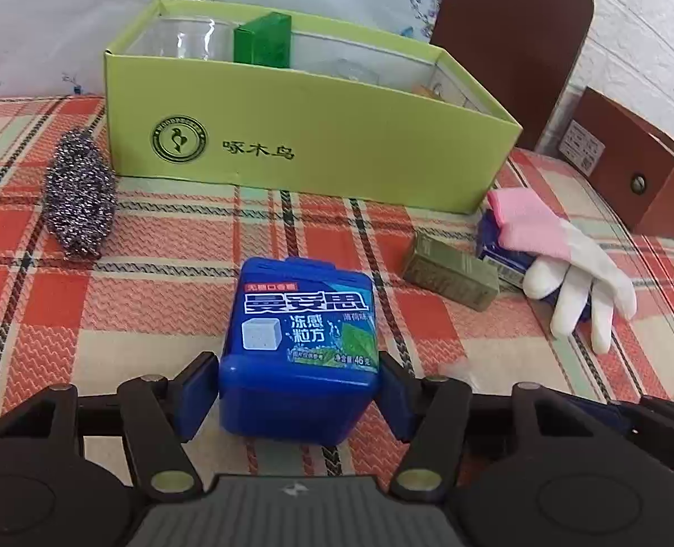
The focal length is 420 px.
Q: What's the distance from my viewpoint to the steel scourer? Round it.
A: 18 cm
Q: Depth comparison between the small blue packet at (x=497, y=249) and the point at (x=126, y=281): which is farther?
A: The small blue packet at (x=497, y=249)
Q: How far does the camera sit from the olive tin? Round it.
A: 25 cm
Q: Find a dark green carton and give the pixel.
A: (x=264, y=38)
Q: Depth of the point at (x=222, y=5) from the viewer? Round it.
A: 30 cm
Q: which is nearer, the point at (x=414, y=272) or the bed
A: I can't find the bed in this picture.
